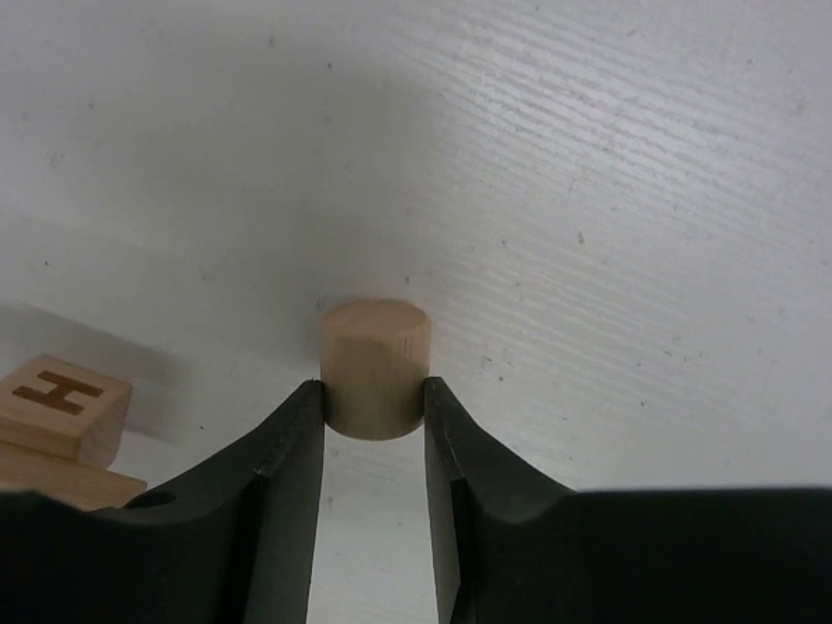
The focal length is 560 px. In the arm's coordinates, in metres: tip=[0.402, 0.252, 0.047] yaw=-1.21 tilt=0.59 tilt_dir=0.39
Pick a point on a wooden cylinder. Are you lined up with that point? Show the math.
Wooden cylinder: at (374, 350)
Spot straight below the gripper: (375, 390)
Offset right in the picture: about 0.001 m
Offset up in the picture: about 0.014 m
Picture right, in the arm's axes = (cos(yaw), sin(yaw)) = (cos(-1.21), sin(-1.21)) = (0.353, -0.936)
Picture up, in the arm's axes = (-sin(yaw), cos(yaw)) = (0.936, 0.353)
Move = offset right * picture right + offset up * picture up = 0.001 * (0.353, -0.936) + 0.014 * (0.936, 0.353) = (0.013, 0.004) m
New position = tip + move = (0.402, 0.252) + (0.013, 0.004) = (0.415, 0.256) m
Distance to move = sqrt(0.013^2 + 0.004^2) = 0.014 m
Lined up (within 0.02 m)? 0.014 < 0.02, so yes
